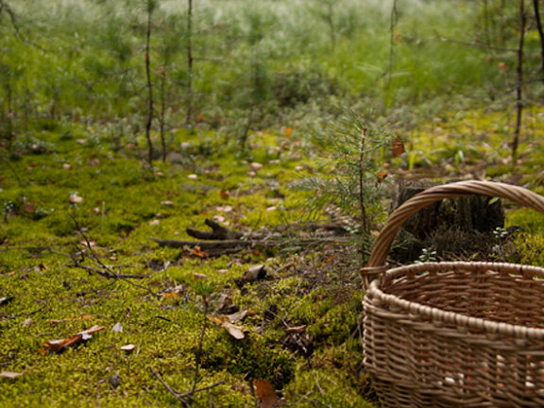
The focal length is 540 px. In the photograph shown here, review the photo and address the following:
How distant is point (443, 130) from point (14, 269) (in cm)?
545

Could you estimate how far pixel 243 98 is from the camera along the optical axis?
26.8ft

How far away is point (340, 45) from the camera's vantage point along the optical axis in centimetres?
1048

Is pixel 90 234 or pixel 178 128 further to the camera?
pixel 178 128

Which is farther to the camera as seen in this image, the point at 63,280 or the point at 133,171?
the point at 133,171

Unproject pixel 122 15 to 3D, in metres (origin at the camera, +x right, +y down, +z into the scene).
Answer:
(-2.66, -3.38, 9.67)

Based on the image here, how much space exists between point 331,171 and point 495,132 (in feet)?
15.5

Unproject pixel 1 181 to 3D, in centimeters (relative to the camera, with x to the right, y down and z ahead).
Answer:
(-241, -21, 501)

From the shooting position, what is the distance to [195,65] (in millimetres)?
8797

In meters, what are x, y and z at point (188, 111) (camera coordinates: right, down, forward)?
(-1.16, -1.30, 7.62)

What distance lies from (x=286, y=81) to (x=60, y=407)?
6.90 m

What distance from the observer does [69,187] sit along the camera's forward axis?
5049 millimetres

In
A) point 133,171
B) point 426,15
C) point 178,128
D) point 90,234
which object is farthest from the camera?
point 426,15

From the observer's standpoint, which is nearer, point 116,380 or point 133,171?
point 116,380

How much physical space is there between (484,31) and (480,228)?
25.5 feet

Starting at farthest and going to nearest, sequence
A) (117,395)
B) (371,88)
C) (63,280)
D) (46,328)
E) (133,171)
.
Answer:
(371,88), (133,171), (63,280), (46,328), (117,395)

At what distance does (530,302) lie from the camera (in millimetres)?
2263

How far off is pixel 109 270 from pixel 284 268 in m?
1.09

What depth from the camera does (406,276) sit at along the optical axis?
2.30m

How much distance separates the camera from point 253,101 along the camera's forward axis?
8.18 meters

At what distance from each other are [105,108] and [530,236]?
6.25 metres

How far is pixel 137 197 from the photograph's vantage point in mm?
4909

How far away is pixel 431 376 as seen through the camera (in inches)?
70.3
